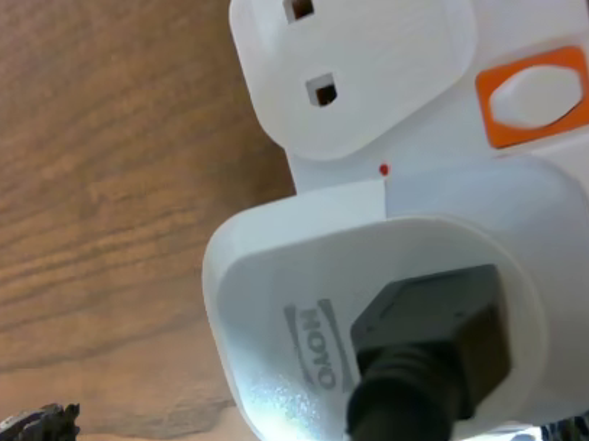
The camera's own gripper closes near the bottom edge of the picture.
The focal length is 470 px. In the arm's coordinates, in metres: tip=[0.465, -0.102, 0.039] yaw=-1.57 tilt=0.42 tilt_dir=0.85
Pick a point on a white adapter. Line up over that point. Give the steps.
White adapter: at (280, 307)
Going straight down, the gripper lands at: (291, 430)
Error right in the image: about 0.002 m
Error up in the image: about 0.028 m
Image right, in the arm's axes = (cos(yaw), sin(yaw)) = (cos(-1.57), sin(-1.57)) = (0.001, -1.000)
Image up, in the arm's axes = (-sin(yaw), cos(yaw)) = (1.000, 0.001)
Move = error right * image right + error up * image up = 0.002 * (0.001, -1.000) + 0.028 * (1.000, 0.001) = (0.028, -0.002) m
New position = tip + move = (0.465, -0.102) + (0.028, -0.002) = (0.493, -0.104) m
Length of the move = sqrt(0.028^2 + (-0.002)^2) = 0.028 m
Lined up before moving (within 0.02 m)? 0.028 >= 0.02, so no
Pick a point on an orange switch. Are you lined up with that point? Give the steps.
Orange switch: at (534, 94)
Going straight down, the gripper lands at: (291, 430)
Error right in the image: about 0.042 m
Error up in the image: about 0.066 m
Image right, in the arm's axes = (cos(yaw), sin(yaw)) = (cos(-1.57), sin(-1.57)) = (0.001, -1.000)
Image up, in the arm's axes = (-sin(yaw), cos(yaw)) = (1.000, 0.001)
Move = error right * image right + error up * image up = 0.042 * (0.001, -1.000) + 0.066 * (1.000, 0.001) = (0.066, -0.042) m
New position = tip + move = (0.465, -0.102) + (0.066, -0.042) = (0.531, -0.144) m
Length of the move = sqrt(0.066^2 + (-0.042)^2) = 0.078 m
Lined up (within 0.02 m)? 0.078 >= 0.02, so no
